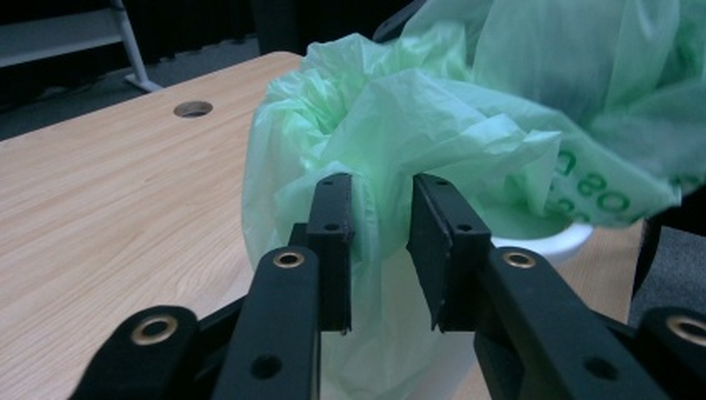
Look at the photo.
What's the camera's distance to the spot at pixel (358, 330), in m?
It's roughly 0.122 meters from the lens.
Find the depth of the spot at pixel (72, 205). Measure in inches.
I'd say 12.9 inches.
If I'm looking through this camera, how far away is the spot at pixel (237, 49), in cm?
239.7 centimeters from the camera.
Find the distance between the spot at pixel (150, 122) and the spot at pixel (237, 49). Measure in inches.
Somewhere around 87.1 inches.
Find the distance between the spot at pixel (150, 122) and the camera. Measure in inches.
Estimated at 17.6 inches.
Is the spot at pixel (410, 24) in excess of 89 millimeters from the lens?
Yep
